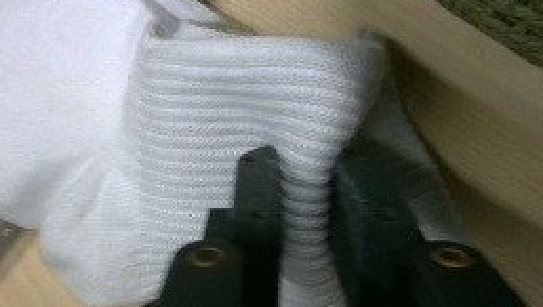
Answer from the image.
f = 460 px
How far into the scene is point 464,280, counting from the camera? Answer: approx. 6.4 cm
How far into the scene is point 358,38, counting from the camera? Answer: approx. 13.6 cm
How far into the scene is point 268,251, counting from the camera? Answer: approx. 7.4 cm
